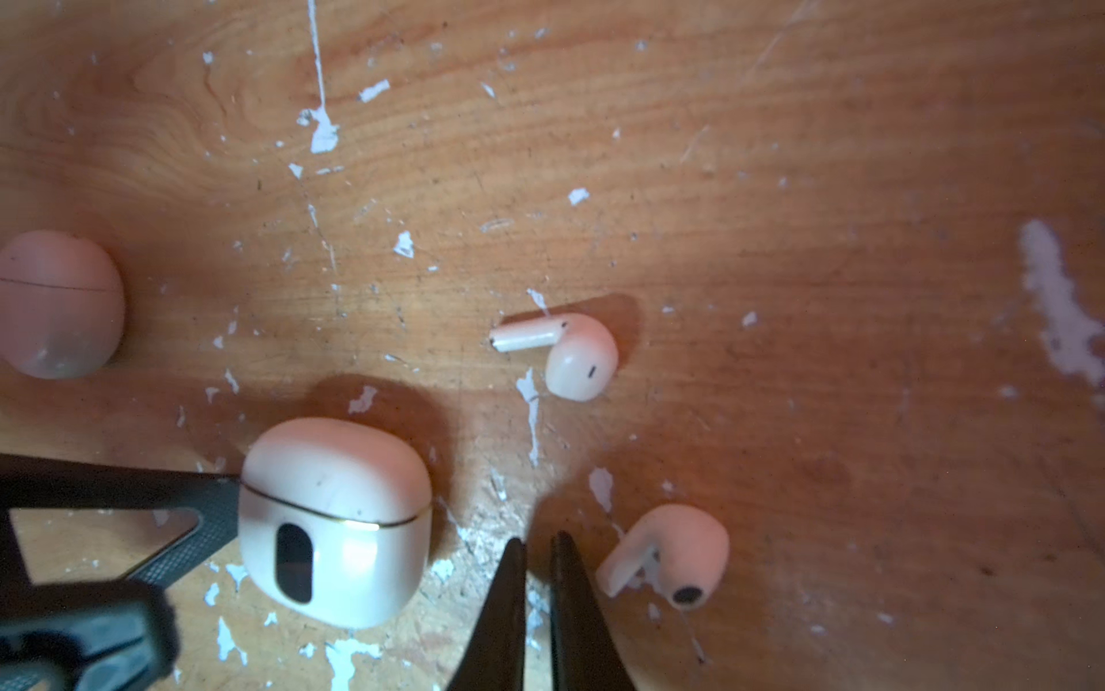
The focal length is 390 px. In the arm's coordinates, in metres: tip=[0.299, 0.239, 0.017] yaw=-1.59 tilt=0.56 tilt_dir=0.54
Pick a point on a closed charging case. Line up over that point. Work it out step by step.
Closed charging case: pixel (336, 520)
Going straight down, the gripper lands at: (548, 548)
Gap right in the image ≈ -0.047 m
Gap up in the image ≈ 0.008 m
Image right, in the arm's axes = (cos(yaw), sin(yaw)) = (cos(-1.59), sin(-1.59)) = (-0.019, -1.000)
Image up, in the arm's axes = (-sin(yaw), cos(yaw)) = (1.000, -0.019)
Move = gap right × image right + gap up × image up = -0.047 × (-0.019, -1.000) + 0.008 × (1.000, -0.019) = (0.009, 0.047) m
Target = tip + move = (0.299, 0.239) + (0.009, 0.047) = (0.308, 0.286) m
Length of the move = √(0.009² + 0.047²) = 0.048 m
Lined up to begin with (within 0.02 m)? 0.048 ≥ 0.02, so no
